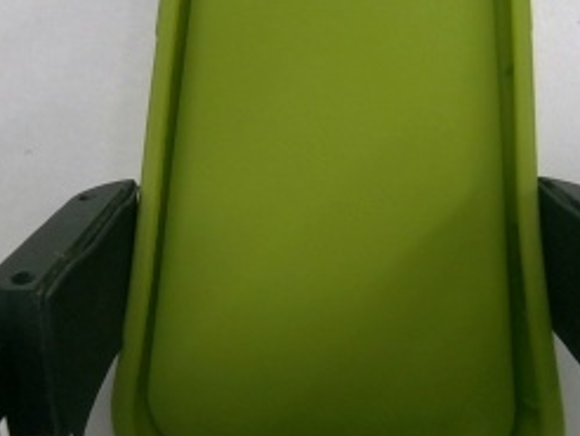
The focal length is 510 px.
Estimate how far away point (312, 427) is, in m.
0.084
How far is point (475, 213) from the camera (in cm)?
9.1
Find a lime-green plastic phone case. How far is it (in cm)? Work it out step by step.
Position in the image: (338, 338)
Edge pixels: (142, 179), (534, 179)
Size in pixels = 534 - 142 = 392 px
Actual size ≈ 6.8 cm
Distance = focal length * actual size / size in pixels = 510 * 6.8 / 392 = 8.8 cm
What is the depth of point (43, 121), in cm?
11.4
